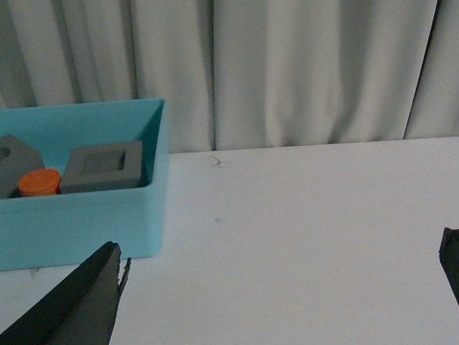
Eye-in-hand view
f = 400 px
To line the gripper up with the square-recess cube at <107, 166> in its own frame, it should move 16 centimetres to the left and 18 centimetres down.
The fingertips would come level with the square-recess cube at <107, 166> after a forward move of 33 centimetres.
